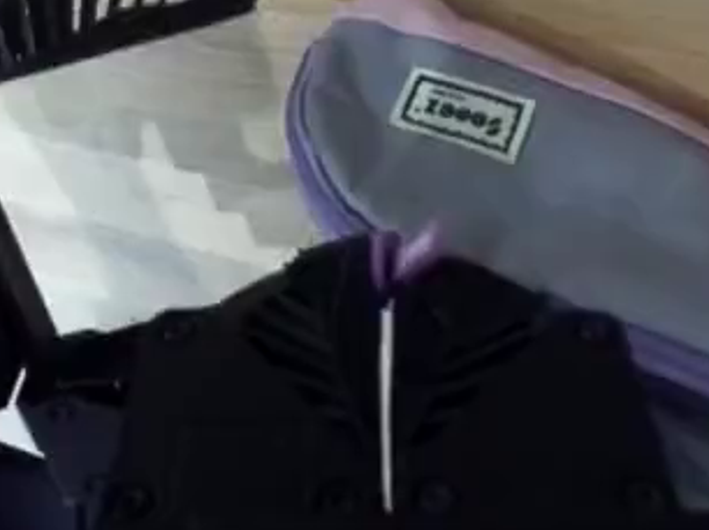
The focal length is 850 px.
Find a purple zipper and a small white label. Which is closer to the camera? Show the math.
Purple zipper: pixel (670, 359), depth ≈ 21.7 cm
Small white label: pixel (457, 112), depth ≈ 25.1 cm
Depths: 21.7 < 25.1
Closer: purple zipper
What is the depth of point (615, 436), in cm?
11.8
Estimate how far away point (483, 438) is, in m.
0.119
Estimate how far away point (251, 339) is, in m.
0.141
